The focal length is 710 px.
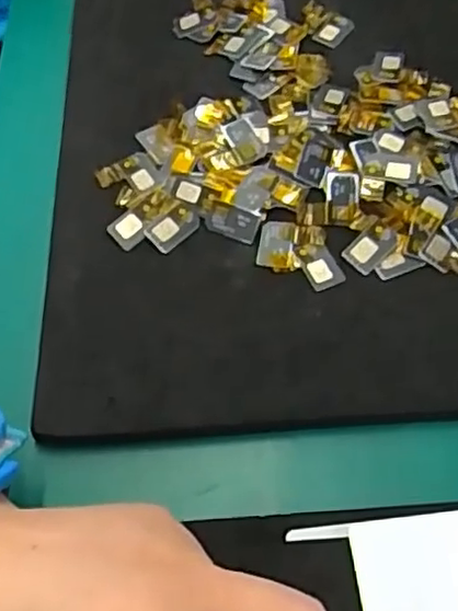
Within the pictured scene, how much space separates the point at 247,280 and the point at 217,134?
84 mm

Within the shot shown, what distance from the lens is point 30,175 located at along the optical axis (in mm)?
602

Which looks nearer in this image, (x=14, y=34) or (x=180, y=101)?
(x=180, y=101)

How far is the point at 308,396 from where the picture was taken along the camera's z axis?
0.948 feet

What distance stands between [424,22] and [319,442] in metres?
0.243

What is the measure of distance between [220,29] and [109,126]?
0.092 meters

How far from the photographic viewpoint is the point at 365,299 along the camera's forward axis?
31.7 centimetres

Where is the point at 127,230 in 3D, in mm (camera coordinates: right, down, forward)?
(-48, -36, 334)

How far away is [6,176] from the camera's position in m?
0.606

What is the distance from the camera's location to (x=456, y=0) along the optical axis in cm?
38.9

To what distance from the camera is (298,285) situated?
0.321 m

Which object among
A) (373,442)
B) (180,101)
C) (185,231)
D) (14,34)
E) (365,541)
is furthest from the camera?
(14,34)

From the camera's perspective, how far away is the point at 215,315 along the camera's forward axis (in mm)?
311

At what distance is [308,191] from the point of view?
342 mm

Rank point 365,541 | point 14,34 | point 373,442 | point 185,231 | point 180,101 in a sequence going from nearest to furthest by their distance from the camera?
point 365,541
point 373,442
point 185,231
point 180,101
point 14,34

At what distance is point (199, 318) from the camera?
31.0 cm

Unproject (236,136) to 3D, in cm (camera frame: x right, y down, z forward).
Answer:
(0.4, -8.4, 35.1)

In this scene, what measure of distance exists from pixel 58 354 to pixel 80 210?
0.077m

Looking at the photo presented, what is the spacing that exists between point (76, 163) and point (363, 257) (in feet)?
0.493

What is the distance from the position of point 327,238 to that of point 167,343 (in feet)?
0.298

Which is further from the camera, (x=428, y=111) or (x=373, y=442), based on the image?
(x=428, y=111)

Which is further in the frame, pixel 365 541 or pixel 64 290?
pixel 64 290

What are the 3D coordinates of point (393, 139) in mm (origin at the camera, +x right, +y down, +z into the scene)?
(82, -83, 354)
